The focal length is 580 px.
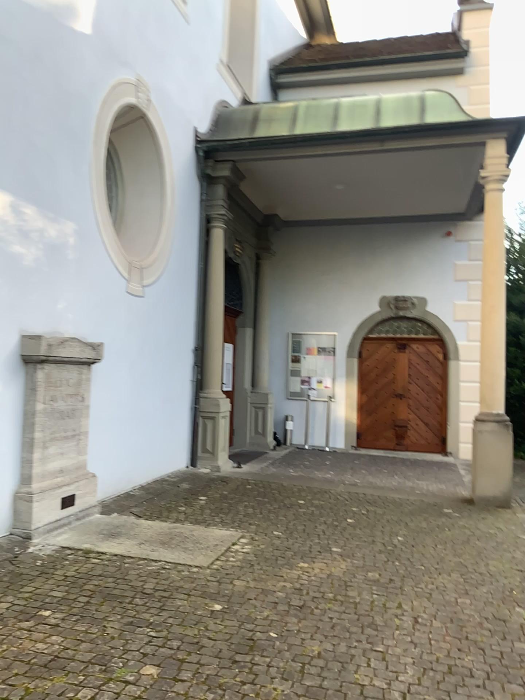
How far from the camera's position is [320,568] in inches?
166

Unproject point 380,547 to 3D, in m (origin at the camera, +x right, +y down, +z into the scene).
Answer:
(0.99, 1.70, 4.84)

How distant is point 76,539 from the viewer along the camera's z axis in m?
4.57

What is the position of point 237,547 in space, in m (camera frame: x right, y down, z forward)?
(-0.19, 1.63, 4.63)

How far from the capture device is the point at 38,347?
4.84 m

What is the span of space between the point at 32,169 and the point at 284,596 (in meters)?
3.76

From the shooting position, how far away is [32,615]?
10.4 ft

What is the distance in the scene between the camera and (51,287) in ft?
16.3

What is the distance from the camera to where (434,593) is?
3.77m

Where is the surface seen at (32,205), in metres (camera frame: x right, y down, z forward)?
(-1.86, -1.12, 4.73)

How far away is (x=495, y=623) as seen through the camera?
10.9 feet

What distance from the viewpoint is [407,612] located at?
342 cm

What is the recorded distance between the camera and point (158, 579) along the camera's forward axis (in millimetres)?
3830

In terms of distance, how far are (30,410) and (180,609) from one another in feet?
7.49

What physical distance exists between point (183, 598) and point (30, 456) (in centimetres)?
202
